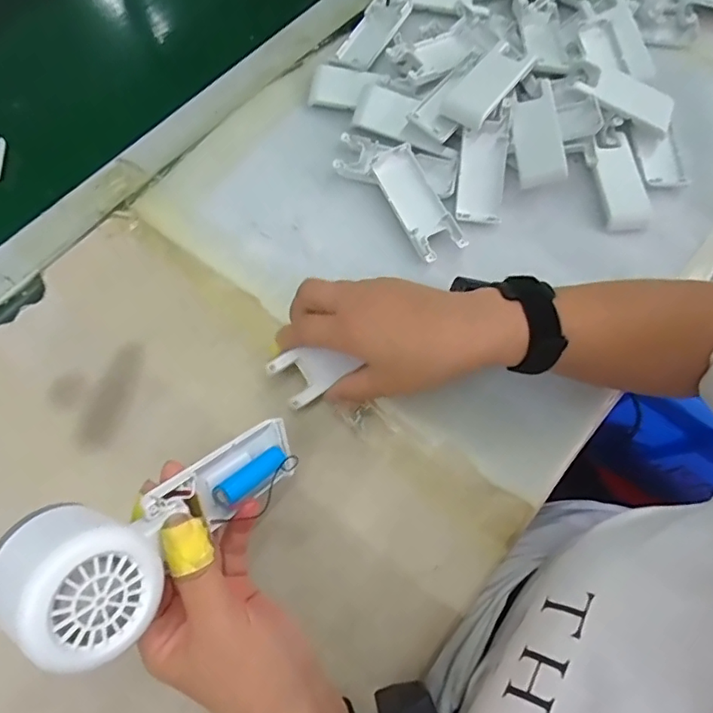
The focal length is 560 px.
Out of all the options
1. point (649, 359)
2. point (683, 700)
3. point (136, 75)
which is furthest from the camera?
point (136, 75)

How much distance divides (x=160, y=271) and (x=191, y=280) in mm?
25

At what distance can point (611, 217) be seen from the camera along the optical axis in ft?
1.57

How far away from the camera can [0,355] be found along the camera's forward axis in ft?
1.34

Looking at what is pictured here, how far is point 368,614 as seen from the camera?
36.5 centimetres

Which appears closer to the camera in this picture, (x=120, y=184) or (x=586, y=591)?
(x=586, y=591)

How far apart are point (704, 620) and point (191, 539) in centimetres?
22.0

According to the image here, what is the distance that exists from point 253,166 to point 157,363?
0.19 metres

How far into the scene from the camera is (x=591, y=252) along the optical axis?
48.0 cm

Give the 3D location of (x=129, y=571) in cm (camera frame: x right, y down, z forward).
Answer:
(-9.7, 9.1, 23.8)

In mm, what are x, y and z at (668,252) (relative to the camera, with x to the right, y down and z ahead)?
(266, -88, 476)

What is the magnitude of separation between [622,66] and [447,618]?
1.579ft

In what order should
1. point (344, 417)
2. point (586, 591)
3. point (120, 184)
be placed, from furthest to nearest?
point (120, 184), point (344, 417), point (586, 591)

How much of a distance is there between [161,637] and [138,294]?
256 millimetres

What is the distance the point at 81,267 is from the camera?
1.432ft

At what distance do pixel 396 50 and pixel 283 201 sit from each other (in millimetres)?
158

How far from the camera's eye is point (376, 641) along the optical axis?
0.36 m

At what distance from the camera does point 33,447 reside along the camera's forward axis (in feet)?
1.29

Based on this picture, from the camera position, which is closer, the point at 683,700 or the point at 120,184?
the point at 683,700

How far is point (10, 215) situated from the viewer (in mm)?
603

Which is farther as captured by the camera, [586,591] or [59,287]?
[59,287]

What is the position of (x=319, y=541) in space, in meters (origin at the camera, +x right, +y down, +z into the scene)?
(-0.025, 0.126, 0.381)

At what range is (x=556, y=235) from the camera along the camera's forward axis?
18.73 inches
